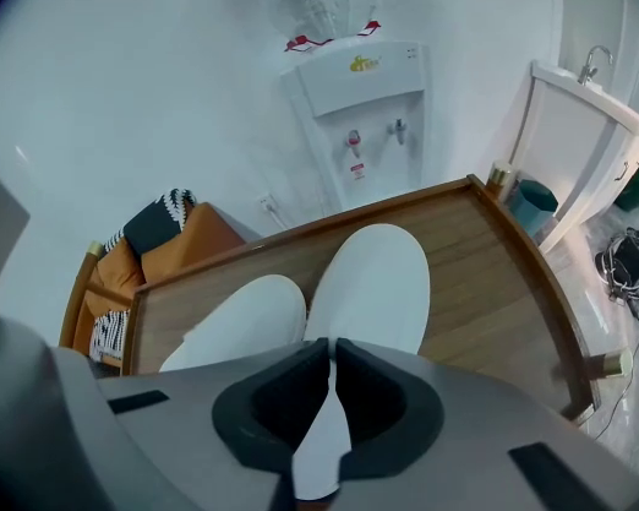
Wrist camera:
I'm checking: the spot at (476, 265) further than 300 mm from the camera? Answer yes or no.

No.

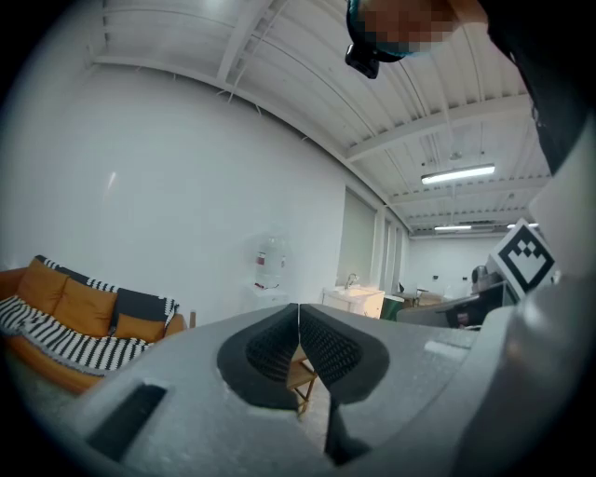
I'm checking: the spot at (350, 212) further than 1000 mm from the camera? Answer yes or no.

Yes.

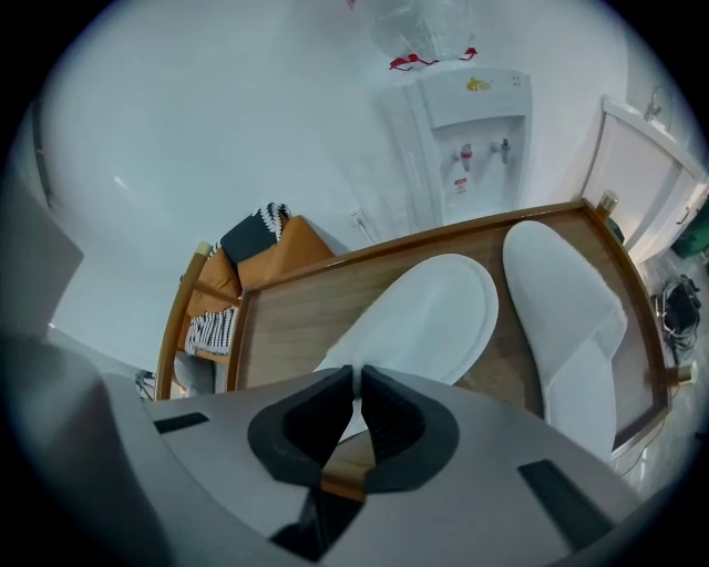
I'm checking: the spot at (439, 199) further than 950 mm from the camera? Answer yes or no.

No.

